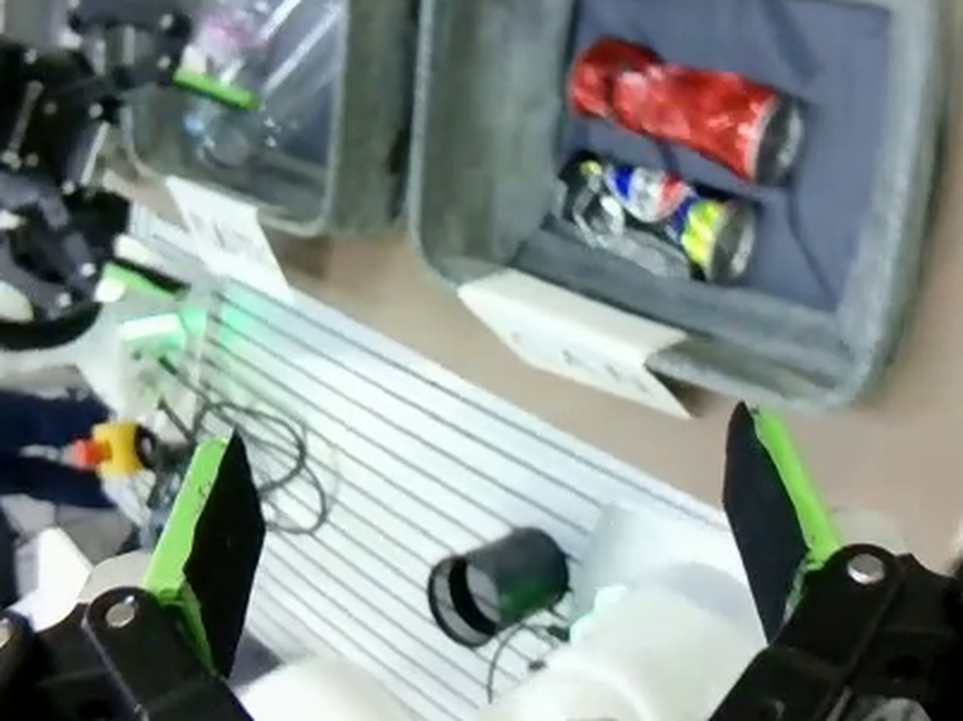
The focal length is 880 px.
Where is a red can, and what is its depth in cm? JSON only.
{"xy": [734, 118], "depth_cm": 43.1}
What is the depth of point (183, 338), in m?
1.082
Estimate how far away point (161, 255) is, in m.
1.123
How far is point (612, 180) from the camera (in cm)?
50.2
